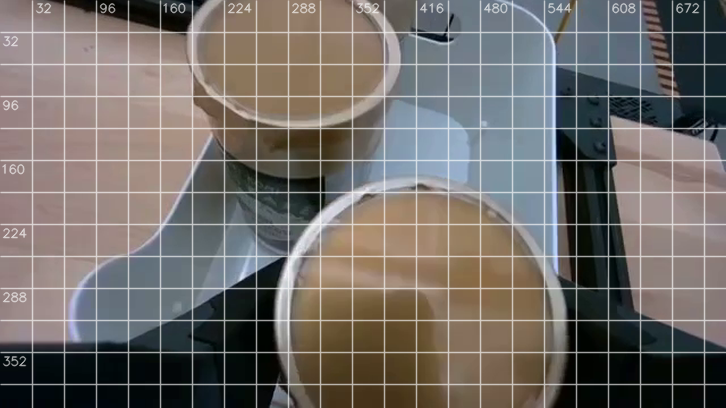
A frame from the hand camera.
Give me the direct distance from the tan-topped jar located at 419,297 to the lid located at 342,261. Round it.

roughly 0.02 metres

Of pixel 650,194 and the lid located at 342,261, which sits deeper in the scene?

pixel 650,194

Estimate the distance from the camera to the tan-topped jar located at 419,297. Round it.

roughly 0.08 metres

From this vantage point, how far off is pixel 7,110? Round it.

roughly 0.20 metres

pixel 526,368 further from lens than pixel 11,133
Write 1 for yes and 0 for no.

0

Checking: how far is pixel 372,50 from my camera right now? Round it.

roughly 0.11 metres

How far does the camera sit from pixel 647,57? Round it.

roughly 1.73 metres

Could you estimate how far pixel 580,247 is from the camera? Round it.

roughly 0.21 metres

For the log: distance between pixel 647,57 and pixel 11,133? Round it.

roughly 2.27 metres

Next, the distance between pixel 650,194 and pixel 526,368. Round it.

roughly 0.25 metres

